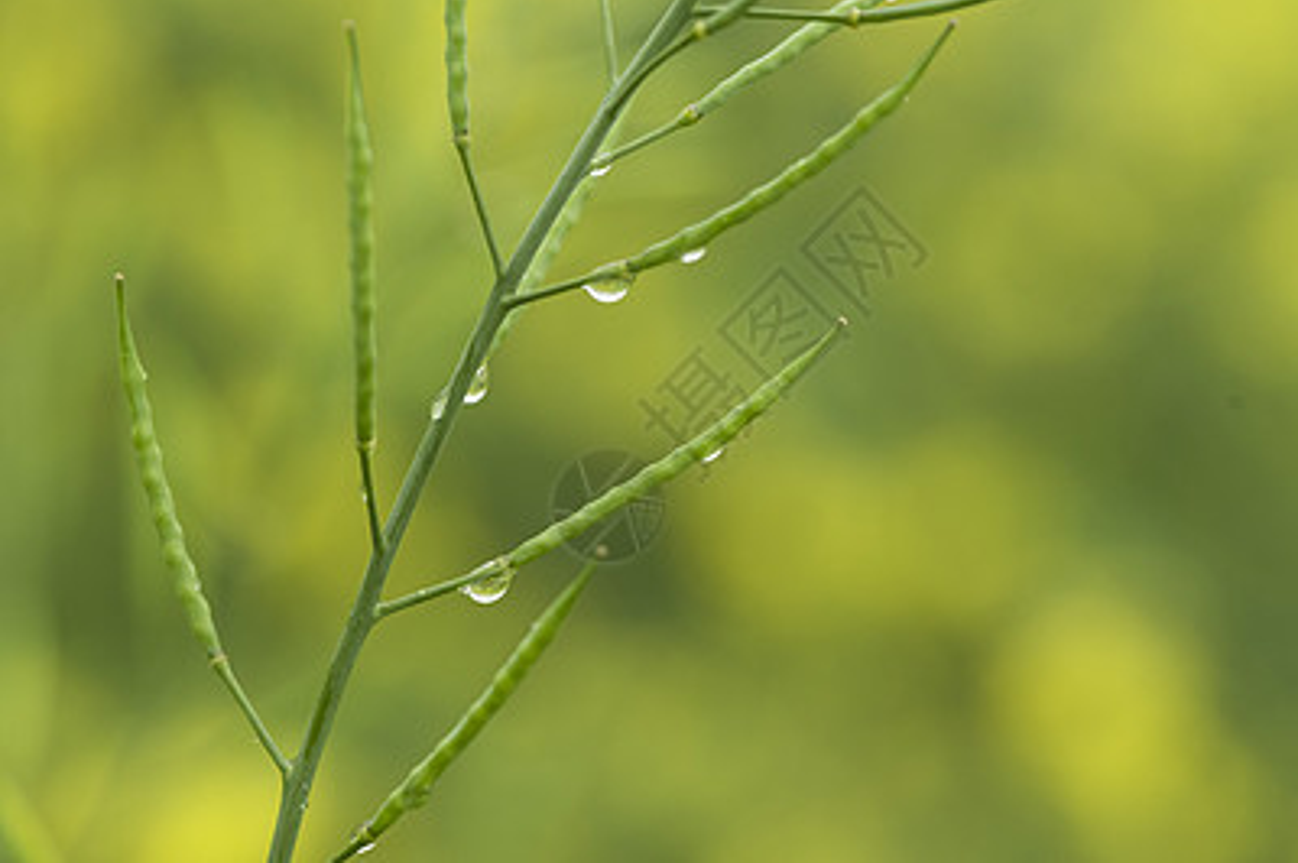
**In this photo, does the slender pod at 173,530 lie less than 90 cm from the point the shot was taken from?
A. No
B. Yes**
B. Yes

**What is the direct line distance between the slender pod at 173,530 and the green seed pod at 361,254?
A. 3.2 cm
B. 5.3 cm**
B. 5.3 cm

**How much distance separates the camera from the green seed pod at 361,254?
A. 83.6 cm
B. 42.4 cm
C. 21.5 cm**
B. 42.4 cm

